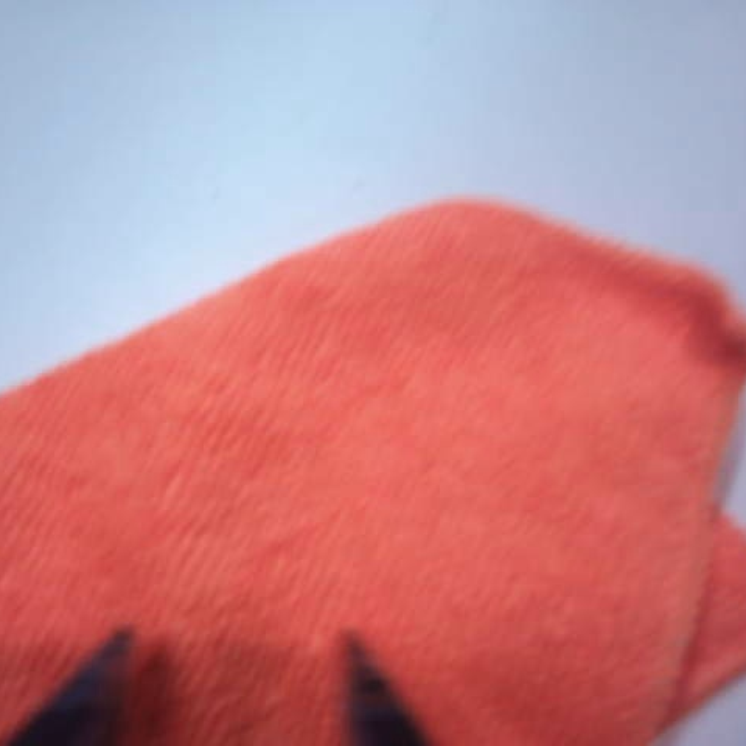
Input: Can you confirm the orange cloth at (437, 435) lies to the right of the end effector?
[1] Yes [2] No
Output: [1]
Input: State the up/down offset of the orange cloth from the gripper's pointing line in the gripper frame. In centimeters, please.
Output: 1.1 centimetres up
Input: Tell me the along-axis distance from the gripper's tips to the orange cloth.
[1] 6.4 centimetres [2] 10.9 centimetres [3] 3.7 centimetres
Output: [3]
